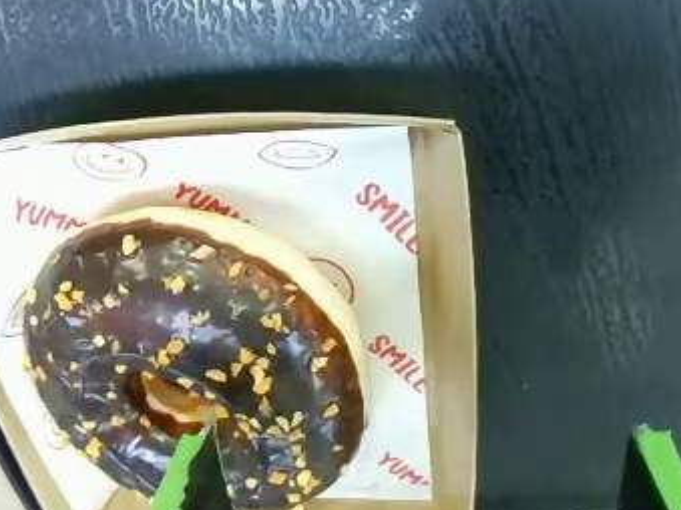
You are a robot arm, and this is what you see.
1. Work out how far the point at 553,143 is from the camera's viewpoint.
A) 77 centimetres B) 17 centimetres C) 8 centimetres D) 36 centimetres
B) 17 centimetres
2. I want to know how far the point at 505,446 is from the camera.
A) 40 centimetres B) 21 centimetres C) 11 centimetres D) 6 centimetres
B) 21 centimetres
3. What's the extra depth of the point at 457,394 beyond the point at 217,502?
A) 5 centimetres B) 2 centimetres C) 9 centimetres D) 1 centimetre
A) 5 centimetres
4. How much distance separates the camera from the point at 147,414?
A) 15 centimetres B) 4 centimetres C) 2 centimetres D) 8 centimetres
A) 15 centimetres
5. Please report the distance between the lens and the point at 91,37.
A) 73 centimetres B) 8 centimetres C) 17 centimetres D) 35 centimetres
C) 17 centimetres
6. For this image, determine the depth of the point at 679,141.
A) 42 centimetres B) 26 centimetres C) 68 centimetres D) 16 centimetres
D) 16 centimetres
